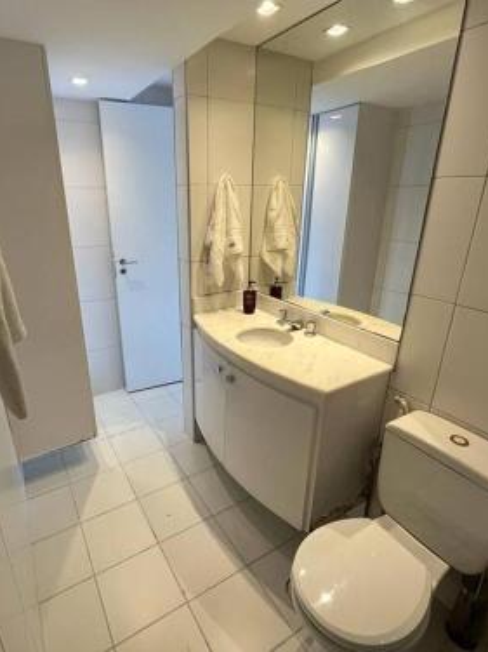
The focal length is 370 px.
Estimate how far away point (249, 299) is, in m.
1.997
